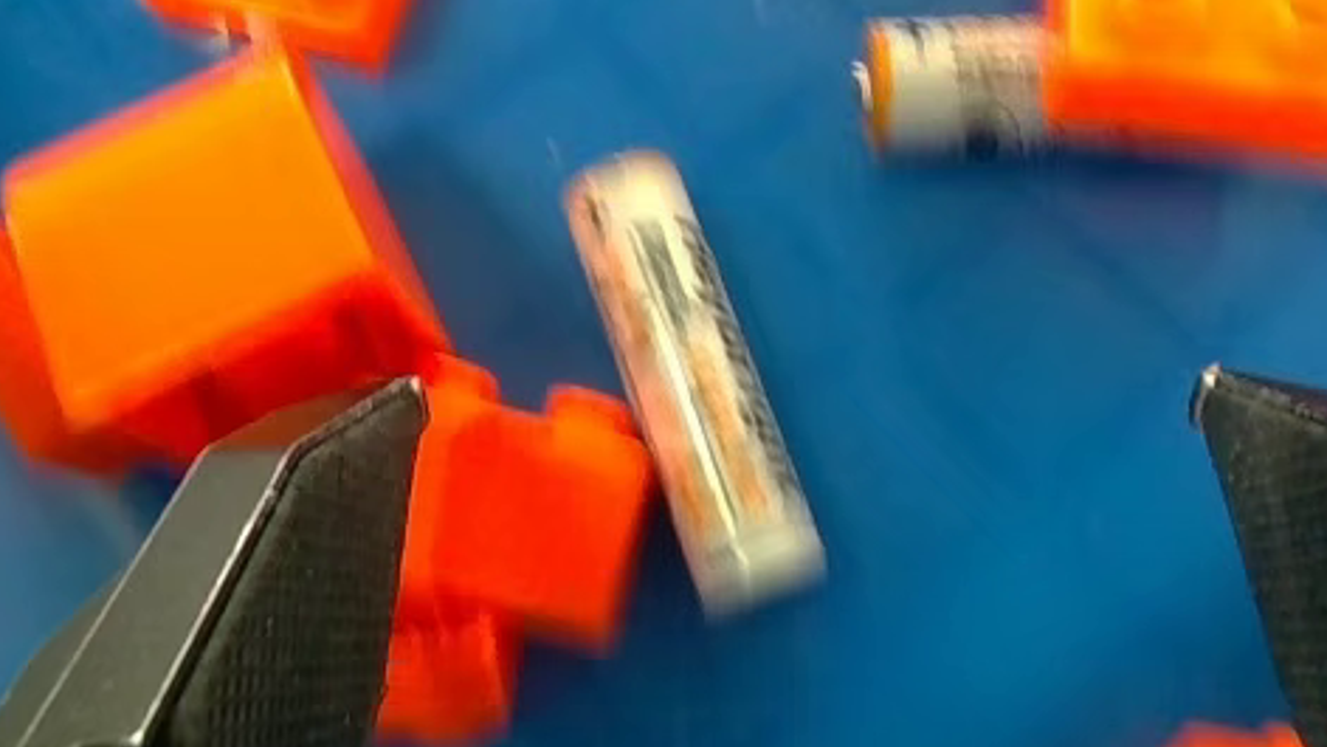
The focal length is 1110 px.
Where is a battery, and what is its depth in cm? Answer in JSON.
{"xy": [750, 539], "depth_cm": 11.3}
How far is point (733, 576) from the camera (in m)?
0.113
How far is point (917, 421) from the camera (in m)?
0.127
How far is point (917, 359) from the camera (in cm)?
12.9
